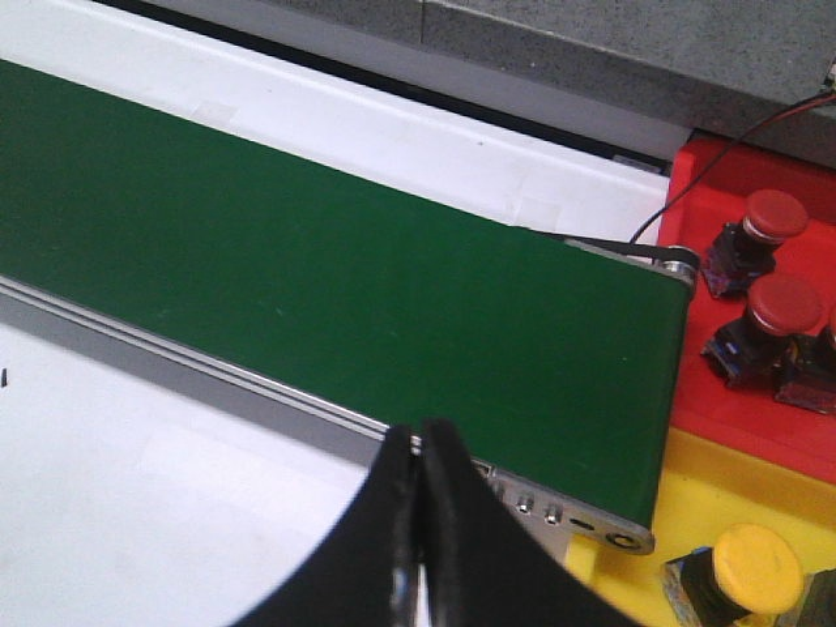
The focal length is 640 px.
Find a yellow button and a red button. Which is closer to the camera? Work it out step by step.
Yellow button: pixel (759, 574), depth: about 27.7 cm
Red button: pixel (785, 306), depth: about 35.7 cm
Compare the depths: 27.7 < 35.7
Closer to the camera: yellow button
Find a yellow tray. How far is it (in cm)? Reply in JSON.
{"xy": [715, 486], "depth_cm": 37.3}
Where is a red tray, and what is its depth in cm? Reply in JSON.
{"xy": [788, 436], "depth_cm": 39.5}
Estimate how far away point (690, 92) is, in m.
0.45
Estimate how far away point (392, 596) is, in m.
0.07
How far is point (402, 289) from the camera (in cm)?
36.0
